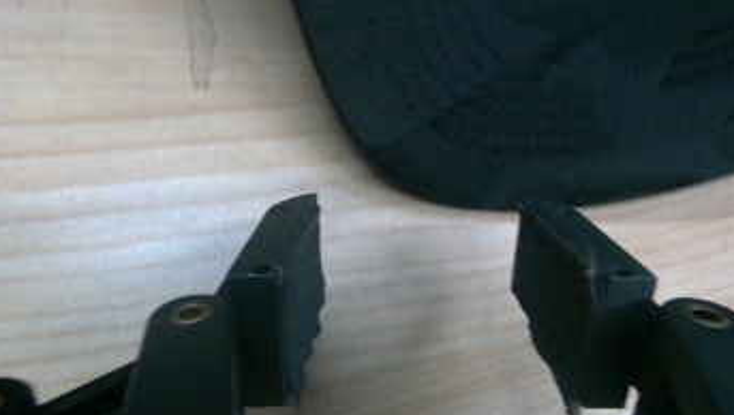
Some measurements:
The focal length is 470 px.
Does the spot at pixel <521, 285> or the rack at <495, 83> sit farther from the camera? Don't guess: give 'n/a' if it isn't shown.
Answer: n/a
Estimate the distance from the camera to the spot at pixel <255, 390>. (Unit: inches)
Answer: 3.0 in
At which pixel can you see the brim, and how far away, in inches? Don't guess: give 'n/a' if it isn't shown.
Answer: <585, 67>, 5.2 in
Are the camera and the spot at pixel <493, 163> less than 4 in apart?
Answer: no
